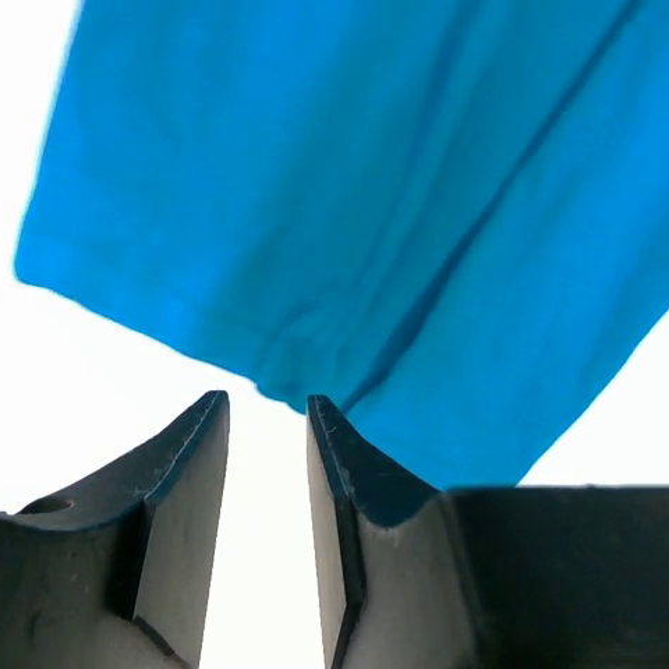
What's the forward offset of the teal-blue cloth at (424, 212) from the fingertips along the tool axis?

7.3 centimetres forward.

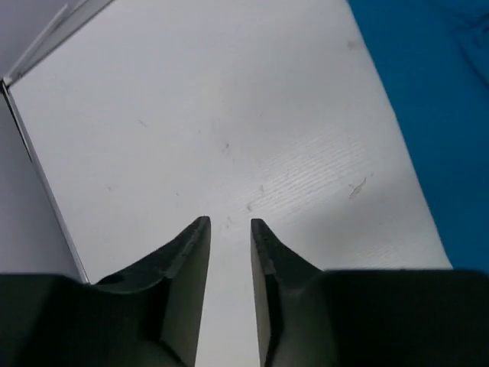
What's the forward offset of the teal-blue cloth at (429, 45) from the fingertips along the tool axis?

23.7 centimetres forward.

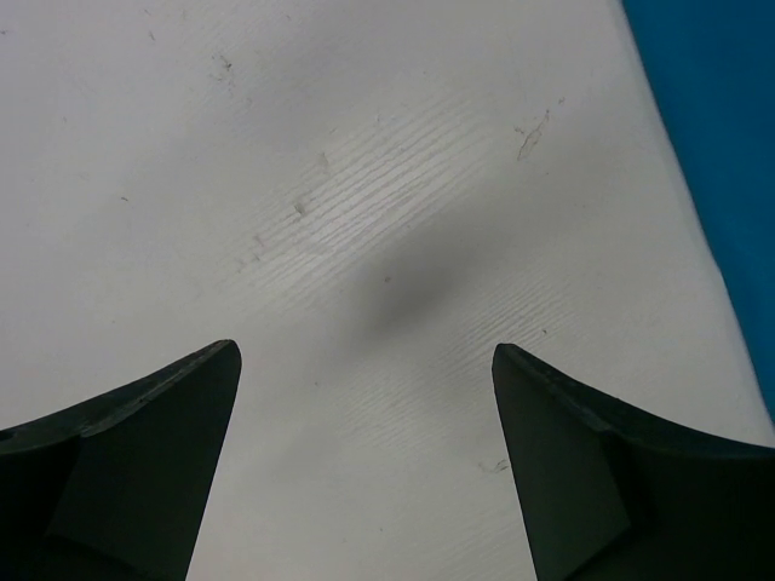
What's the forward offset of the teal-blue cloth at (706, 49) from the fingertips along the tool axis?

16.2 centimetres forward.

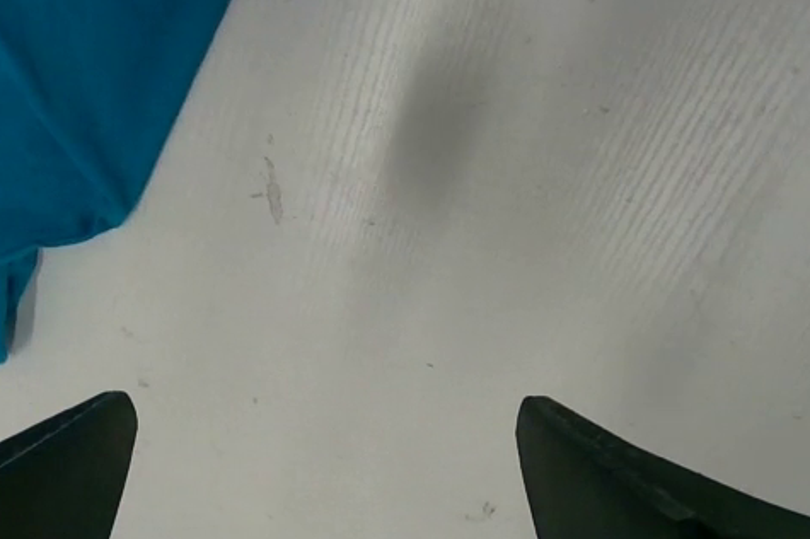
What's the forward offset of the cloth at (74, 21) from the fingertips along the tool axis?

18.9 centimetres forward.

